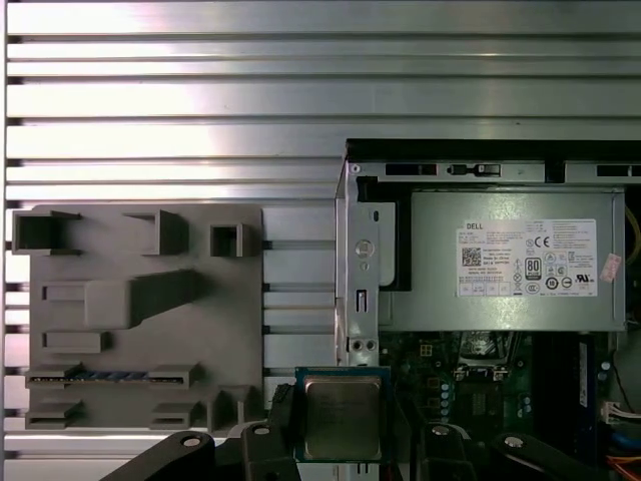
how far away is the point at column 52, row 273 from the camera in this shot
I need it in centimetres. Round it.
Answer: 37 centimetres
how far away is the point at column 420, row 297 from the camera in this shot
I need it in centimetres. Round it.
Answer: 22 centimetres
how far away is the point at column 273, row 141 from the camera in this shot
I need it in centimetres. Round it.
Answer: 38 centimetres
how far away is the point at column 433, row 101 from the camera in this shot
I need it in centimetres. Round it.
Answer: 38 centimetres
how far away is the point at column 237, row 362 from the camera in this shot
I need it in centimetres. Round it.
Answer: 37 centimetres
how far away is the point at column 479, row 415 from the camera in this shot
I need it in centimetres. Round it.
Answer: 35 centimetres
